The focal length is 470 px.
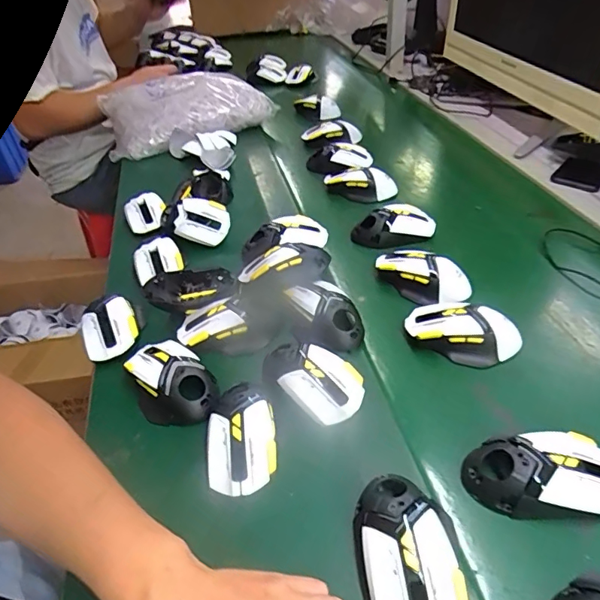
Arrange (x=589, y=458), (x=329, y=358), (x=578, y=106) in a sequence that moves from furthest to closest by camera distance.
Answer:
(x=578, y=106), (x=329, y=358), (x=589, y=458)

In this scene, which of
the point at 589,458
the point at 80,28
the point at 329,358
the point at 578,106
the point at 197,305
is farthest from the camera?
the point at 80,28

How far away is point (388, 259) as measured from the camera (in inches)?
24.21

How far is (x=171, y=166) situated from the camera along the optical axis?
958 millimetres

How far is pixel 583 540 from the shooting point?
0.389 meters

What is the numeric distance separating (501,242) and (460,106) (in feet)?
1.886

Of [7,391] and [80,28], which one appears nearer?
[7,391]

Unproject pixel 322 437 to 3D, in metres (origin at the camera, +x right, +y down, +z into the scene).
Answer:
(0.023, 0.136, 0.462)

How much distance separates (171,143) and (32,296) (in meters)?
0.635

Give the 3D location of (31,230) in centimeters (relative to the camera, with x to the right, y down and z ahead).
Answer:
(-134.1, -34.8, 233.8)

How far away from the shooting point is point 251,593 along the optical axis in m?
0.305

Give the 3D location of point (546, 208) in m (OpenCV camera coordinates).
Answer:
(0.386, -0.143, 0.733)

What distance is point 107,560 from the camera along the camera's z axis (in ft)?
1.026

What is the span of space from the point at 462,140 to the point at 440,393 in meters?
0.670

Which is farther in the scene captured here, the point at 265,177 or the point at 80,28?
the point at 80,28

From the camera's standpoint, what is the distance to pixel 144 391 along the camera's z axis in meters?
0.474

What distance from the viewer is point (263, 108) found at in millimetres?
1026

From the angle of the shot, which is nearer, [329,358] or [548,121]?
[329,358]

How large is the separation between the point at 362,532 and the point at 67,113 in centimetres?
122.2

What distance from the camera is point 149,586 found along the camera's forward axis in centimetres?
29.9

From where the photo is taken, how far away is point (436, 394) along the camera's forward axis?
48.3 cm

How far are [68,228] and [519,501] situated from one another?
96.87 inches

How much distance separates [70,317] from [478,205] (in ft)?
3.312
